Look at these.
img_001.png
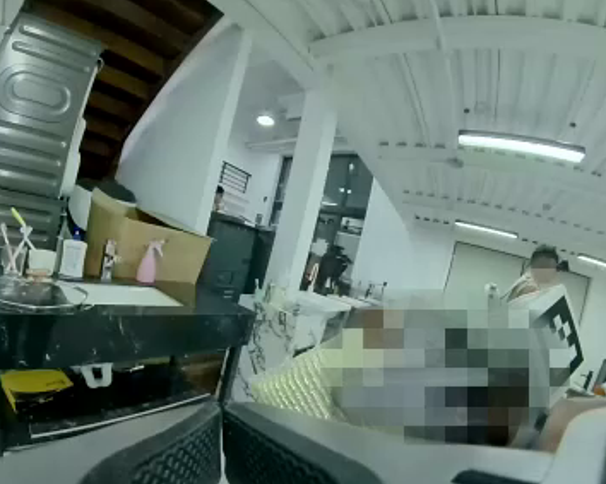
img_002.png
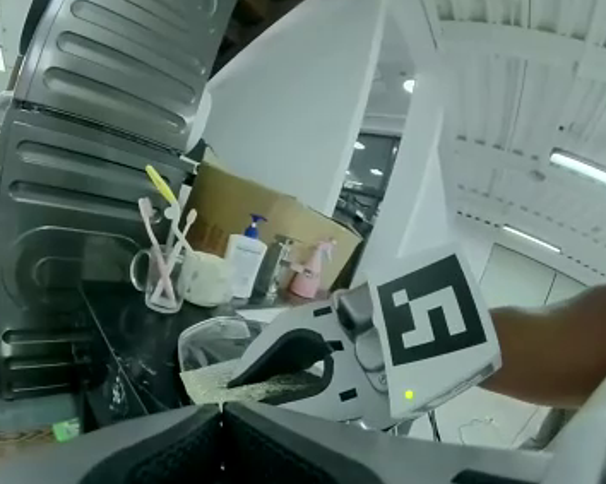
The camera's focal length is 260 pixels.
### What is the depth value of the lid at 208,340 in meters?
0.33

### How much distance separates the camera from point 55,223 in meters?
0.43

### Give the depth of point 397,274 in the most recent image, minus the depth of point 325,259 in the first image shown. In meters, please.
-4.10

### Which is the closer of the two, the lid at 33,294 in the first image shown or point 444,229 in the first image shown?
lid at 33,294 in the first image shown

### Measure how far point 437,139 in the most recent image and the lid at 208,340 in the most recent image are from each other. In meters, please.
2.33

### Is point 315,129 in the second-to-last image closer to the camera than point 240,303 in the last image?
no

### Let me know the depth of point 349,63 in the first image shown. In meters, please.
2.22

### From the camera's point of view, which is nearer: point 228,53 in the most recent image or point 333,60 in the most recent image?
point 333,60 in the most recent image

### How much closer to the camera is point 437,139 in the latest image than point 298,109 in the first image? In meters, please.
2.73

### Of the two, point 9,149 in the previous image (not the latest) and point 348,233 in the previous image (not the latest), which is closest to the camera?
point 9,149 in the previous image (not the latest)

